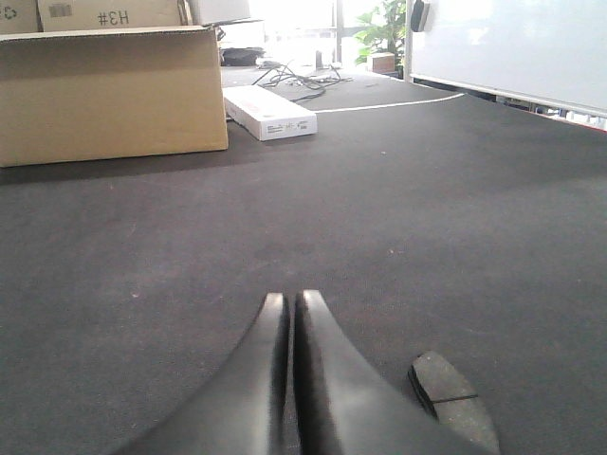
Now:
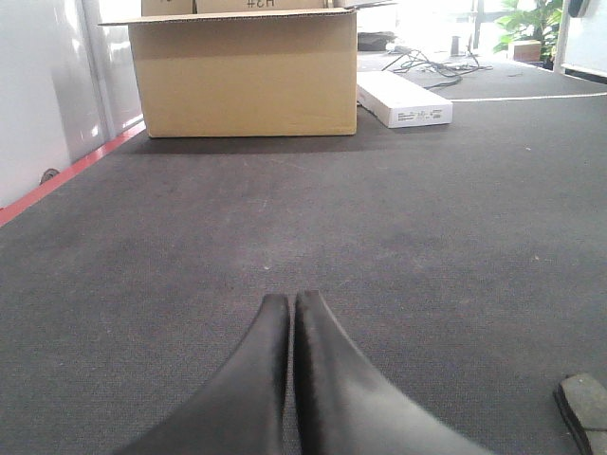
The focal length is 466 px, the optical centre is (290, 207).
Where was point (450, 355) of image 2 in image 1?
hidden
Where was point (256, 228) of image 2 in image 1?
[124, 255]
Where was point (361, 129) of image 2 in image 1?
[234, 143]
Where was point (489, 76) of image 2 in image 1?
[350, 87]
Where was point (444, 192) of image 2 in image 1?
[311, 199]
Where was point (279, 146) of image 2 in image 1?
[148, 166]
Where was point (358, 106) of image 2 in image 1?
[230, 121]
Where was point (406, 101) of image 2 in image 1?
[274, 114]
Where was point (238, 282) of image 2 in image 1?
[103, 314]
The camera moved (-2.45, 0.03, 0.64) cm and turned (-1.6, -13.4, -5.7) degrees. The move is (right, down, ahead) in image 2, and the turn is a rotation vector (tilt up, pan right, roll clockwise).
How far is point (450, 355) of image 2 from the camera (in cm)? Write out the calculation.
Match in image 1: hidden, so can't triangulate
Depth by eye ≈ 35.6 cm
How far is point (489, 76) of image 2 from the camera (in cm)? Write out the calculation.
Match in image 1: (350, 87)
Lens distortion: small
With the camera's turn undone = (350, 87) rotated by (1.6, 13.4, 5.7) degrees = (481, 78)
Disparity in x = 481 - 489 = -8 px, too small to triangulate
Depth by eye ≈ 166.1 cm
